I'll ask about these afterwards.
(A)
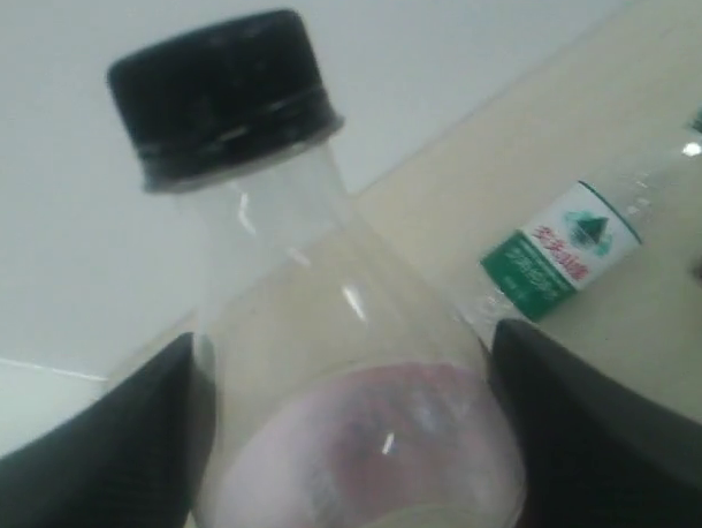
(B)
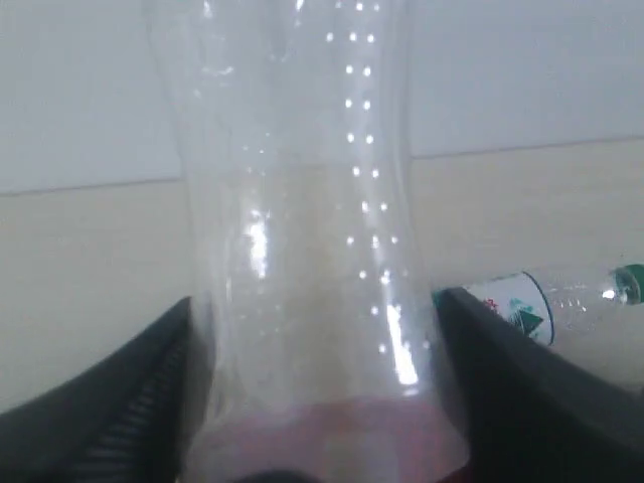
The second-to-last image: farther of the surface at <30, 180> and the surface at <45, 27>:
the surface at <30, 180>
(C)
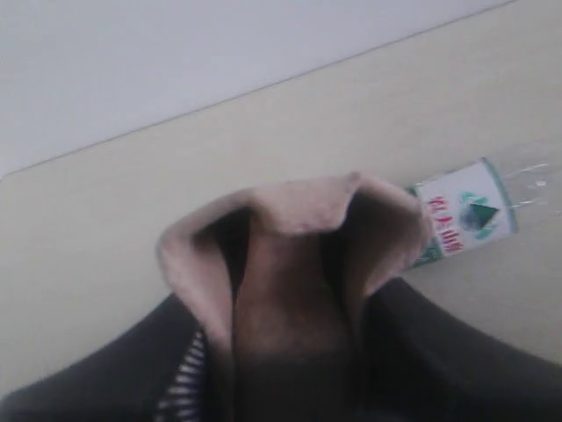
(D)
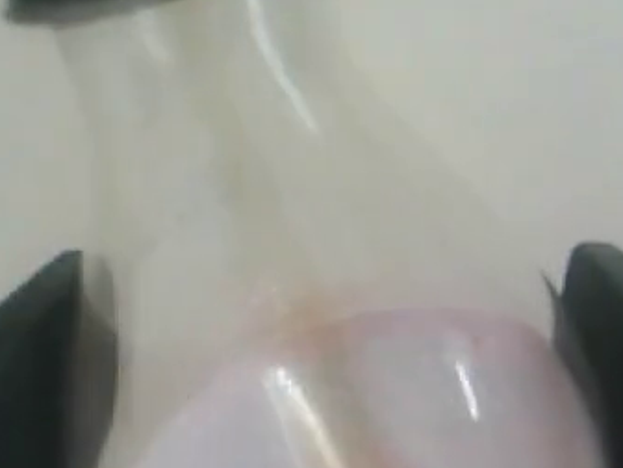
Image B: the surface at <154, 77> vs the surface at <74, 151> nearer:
the surface at <154, 77>
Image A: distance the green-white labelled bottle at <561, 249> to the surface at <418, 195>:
18.9 cm
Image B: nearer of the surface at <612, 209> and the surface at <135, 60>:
the surface at <135, 60>
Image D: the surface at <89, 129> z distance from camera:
15.3 cm
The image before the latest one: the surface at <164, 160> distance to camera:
51.5 cm
